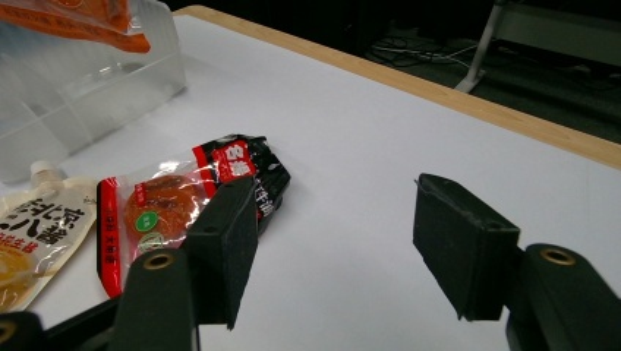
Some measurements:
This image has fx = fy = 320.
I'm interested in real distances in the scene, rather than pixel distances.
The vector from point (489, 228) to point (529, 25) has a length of 170.0 cm.
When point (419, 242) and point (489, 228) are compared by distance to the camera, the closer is point (489, 228).
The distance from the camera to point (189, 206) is 24.7 cm.
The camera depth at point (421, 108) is 36.4 cm.
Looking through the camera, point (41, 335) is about 5.2 cm away.
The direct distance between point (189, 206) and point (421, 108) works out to 26.9 cm.
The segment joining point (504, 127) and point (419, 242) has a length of 33.2 cm.
